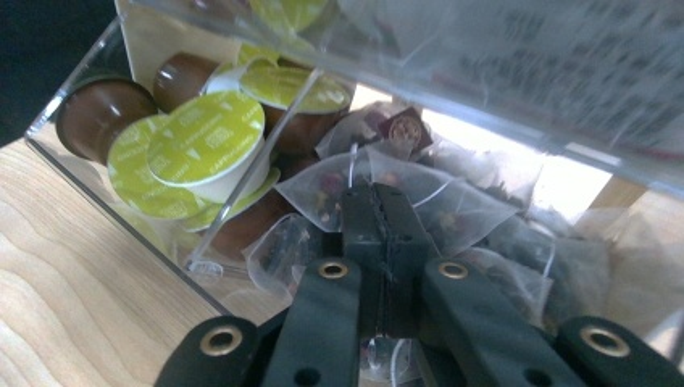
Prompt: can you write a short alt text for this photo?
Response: a robot gripper reaches into a clear divided container holding coffee capsules and mesh tea bags.

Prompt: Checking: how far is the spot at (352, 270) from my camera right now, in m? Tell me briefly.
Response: About 0.070 m.

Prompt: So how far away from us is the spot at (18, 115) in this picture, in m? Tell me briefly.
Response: The spot at (18, 115) sits about 0.829 m away.

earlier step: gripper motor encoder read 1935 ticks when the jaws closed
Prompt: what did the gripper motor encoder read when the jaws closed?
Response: it read 1935 ticks when the jaws closed.

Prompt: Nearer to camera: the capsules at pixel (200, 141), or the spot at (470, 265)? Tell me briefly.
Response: The spot at (470, 265) is nearer the lens.

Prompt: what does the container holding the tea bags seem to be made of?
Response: it looks like it's made of clear plastic, probably acrylic.

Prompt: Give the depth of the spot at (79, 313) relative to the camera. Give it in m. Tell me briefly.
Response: I'd say 0.193 m.

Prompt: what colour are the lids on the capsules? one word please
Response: green

